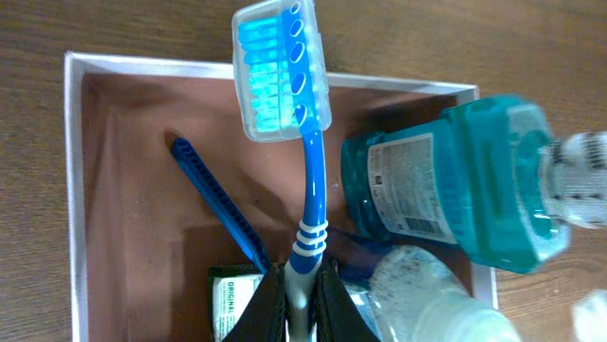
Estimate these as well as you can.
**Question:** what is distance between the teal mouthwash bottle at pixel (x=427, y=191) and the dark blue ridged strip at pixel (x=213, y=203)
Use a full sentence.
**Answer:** The direct distance between the teal mouthwash bottle at pixel (x=427, y=191) and the dark blue ridged strip at pixel (x=213, y=203) works out to 12.4cm.

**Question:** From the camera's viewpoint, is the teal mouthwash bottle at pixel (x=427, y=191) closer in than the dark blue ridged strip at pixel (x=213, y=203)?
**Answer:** Yes.

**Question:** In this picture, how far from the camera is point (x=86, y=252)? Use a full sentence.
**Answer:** From the lens, point (x=86, y=252) is about 10.1cm away.

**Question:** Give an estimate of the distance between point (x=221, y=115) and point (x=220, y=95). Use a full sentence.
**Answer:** The actual distance between point (x=221, y=115) and point (x=220, y=95) is close to 4.9cm.

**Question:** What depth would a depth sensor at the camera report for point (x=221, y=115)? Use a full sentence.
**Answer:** The camera depth at point (x=221, y=115) is 20.0cm.

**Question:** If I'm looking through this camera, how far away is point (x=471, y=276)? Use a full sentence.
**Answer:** As far as I can tell, point (x=471, y=276) is 17.7cm from the camera.

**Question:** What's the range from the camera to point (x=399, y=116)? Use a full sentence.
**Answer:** Point (x=399, y=116) sits 21.2cm from the camera.

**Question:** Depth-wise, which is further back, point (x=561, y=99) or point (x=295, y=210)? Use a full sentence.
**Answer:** Depth comparison of point (x=561, y=99) and point (x=295, y=210): the farther is point (x=561, y=99).

